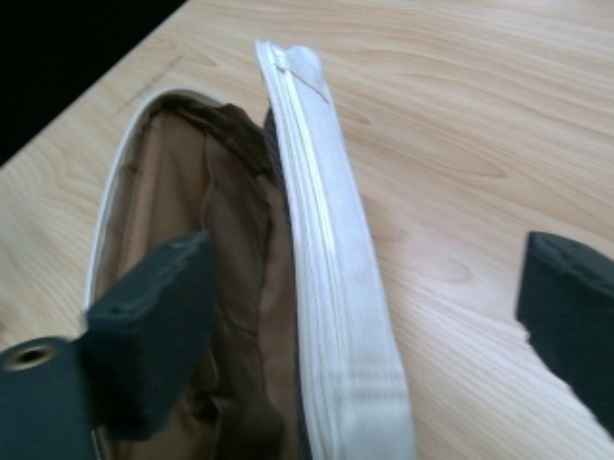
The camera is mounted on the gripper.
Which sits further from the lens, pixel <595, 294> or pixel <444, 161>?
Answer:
Pixel <444, 161>
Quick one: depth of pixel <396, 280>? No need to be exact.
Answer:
0.22 m
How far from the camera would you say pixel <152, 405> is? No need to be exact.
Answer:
0.07 m
